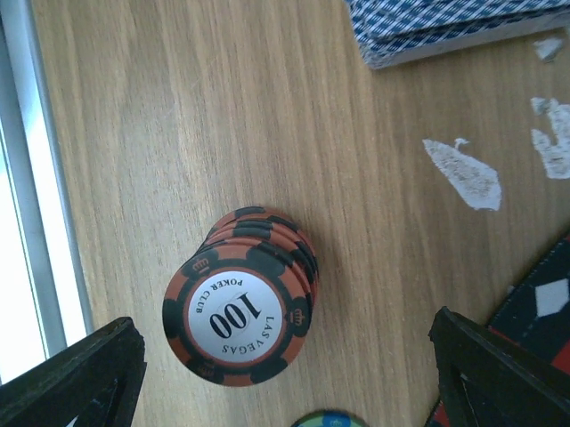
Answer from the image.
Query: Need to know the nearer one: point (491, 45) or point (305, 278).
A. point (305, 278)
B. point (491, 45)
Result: A.
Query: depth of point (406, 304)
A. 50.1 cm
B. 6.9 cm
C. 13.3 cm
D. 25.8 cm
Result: C.
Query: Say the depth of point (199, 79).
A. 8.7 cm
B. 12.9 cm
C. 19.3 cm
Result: B.
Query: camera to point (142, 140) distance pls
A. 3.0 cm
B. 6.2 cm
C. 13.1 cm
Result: C.
